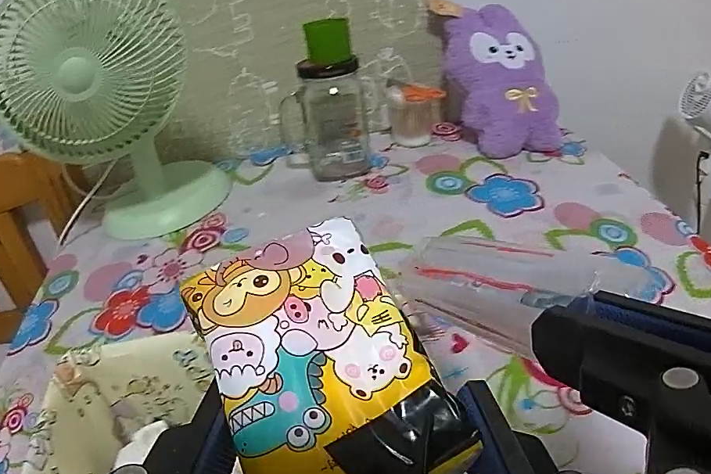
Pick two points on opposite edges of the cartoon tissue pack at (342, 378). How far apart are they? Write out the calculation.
Actual size ~ 4.6 cm
Endpoints: (228, 424), (421, 348)
Apparent size = sqrt((421 - 228)**2 + (424 - 348)**2) = 207 px
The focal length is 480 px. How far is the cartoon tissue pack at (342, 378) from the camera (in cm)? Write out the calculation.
Depth = focal length * actual size / apparent size = 480 * 4.6 / 207 = 10.7 cm
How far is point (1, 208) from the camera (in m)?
0.613
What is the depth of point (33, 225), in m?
0.671
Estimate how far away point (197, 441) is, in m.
0.089
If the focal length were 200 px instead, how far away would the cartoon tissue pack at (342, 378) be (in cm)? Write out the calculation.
Depth = focal length * actual size / apparent size = 200 * 4.6 / 207 = 4.4 cm
